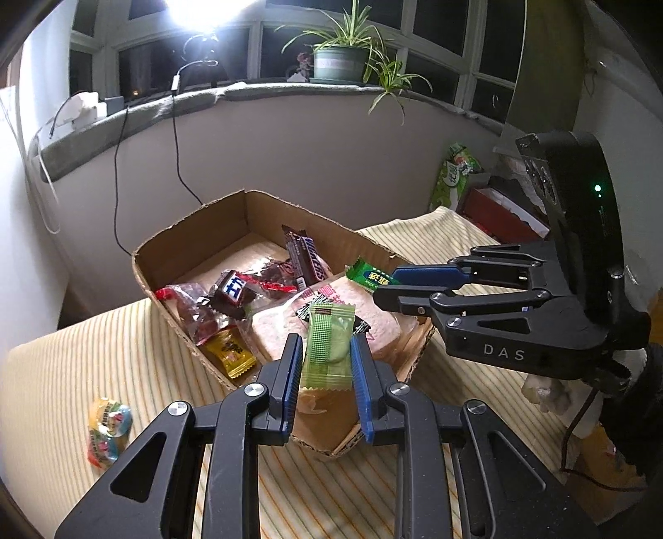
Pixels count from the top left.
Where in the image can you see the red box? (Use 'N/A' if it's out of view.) (497, 212)
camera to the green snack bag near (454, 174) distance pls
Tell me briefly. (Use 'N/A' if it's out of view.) The green snack bag near (454, 174) sits about 29.0 inches away.
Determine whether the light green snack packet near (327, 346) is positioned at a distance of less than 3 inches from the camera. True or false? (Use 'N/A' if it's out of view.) false
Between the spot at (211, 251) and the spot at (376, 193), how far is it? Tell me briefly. It comes to 22.4 inches.
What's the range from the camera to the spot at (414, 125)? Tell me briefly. The camera is 24.1 inches from the spot at (414, 125).
